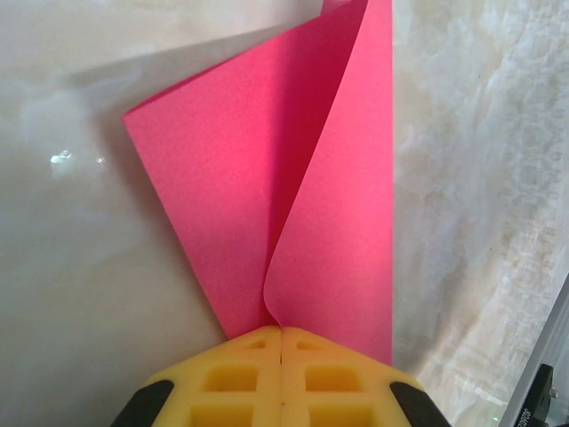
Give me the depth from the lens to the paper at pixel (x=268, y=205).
About 3.3 in
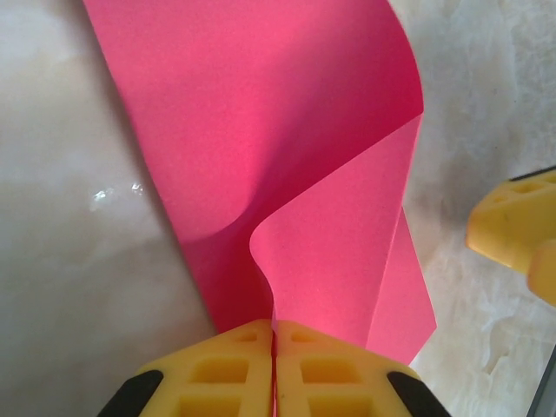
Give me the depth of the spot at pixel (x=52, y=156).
About 2.8 in
